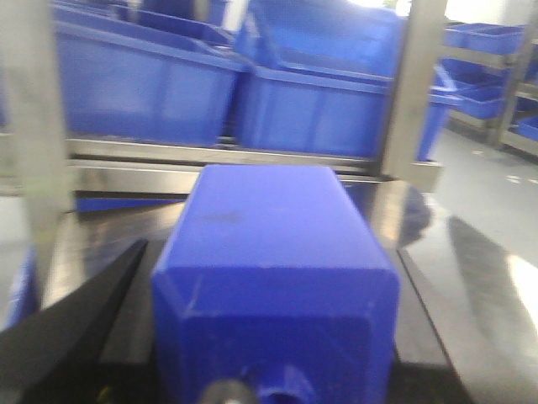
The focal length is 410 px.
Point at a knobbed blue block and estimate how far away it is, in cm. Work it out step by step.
Position in the image: (269, 286)
Opposite edges: (152, 284), (398, 284)
Size in the image = 398 - 152 = 246 px
Real size ~ 4.3 cm
Depth = focal length * real size / size in the image = 410 * 4.3 / 246 = 7.2 cm
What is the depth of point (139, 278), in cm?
10.1
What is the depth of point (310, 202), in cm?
10.0
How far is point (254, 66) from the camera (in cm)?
73.3
